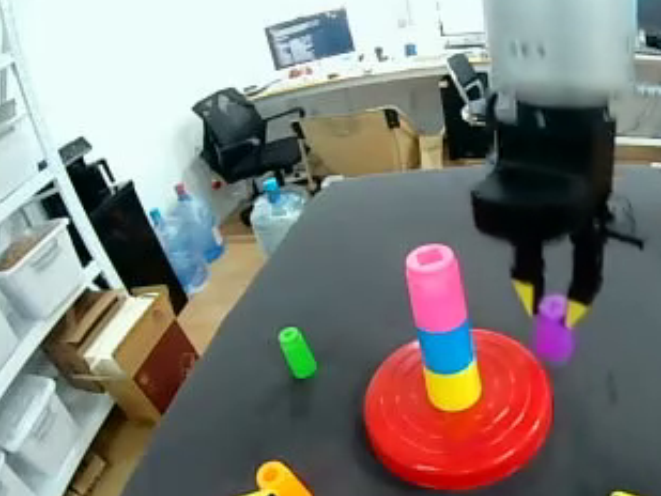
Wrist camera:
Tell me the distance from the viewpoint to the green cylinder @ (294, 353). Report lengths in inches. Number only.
19.5

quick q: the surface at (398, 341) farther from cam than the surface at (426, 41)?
Nope.

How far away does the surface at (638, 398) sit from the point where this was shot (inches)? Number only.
12.8

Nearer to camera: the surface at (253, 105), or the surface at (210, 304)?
surface at (210, 304)

